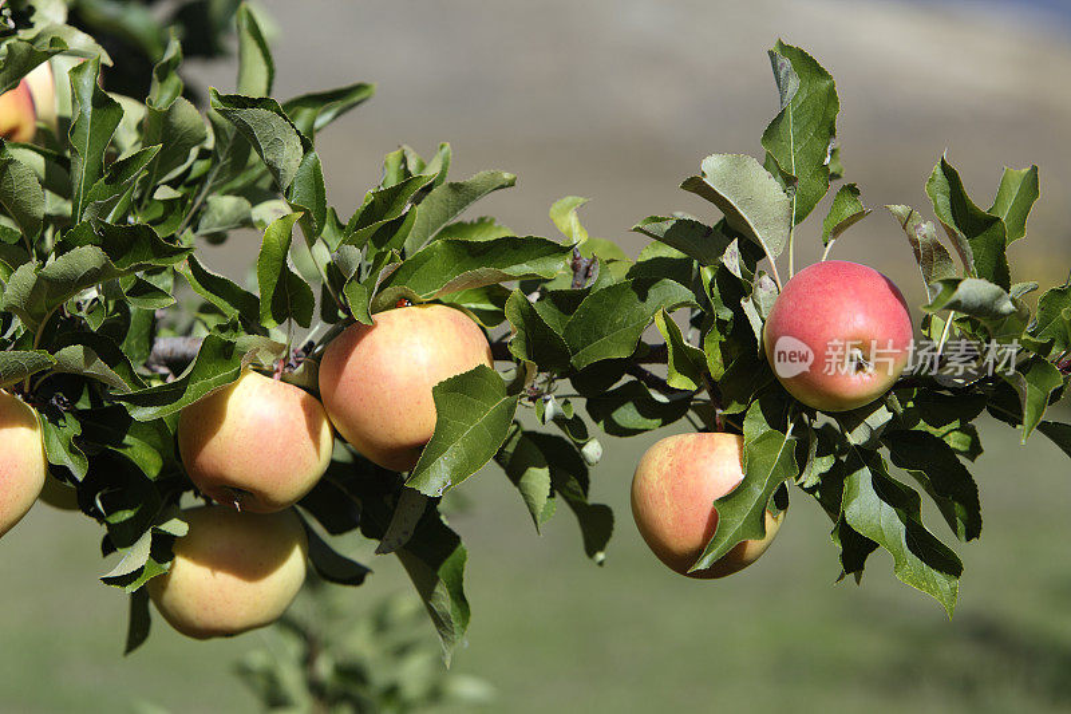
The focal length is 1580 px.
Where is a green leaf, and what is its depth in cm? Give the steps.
Position in the image: (478, 264)
Edge pixels: (384, 281), (569, 252)
Apparent span = √((569 − 384)² + (281 − 252)²) = 187 px
True span ≈ 7.9 cm
Distance from the camera = focal length × true span ÷ apparent span = 1580 × 7.9 ÷ 187 = 66.7 cm
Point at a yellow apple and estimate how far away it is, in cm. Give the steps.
Position in the image: (396, 378)
Edge pixels: (344, 437), (457, 310)
Apparent span = √((457 − 344)² + (437 − 310)²) = 170 px
True span ≈ 7.1 cm
Distance from the camera = focal length × true span ÷ apparent span = 1580 × 7.1 ÷ 170 = 66.0 cm
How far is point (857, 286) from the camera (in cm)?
65.2
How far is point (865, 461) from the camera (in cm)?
65.6
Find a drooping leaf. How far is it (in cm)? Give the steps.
Position in the image: (802, 125)
Edge pixels: (797, 47), (806, 216)
Apparent span = √((806 − 797)² + (216 − 47)²) = 169 px
True span ≈ 7.3 cm
Distance from the camera = focal length × true span ÷ apparent span = 1580 × 7.3 ÷ 169 = 68.2 cm
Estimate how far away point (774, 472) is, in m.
0.64
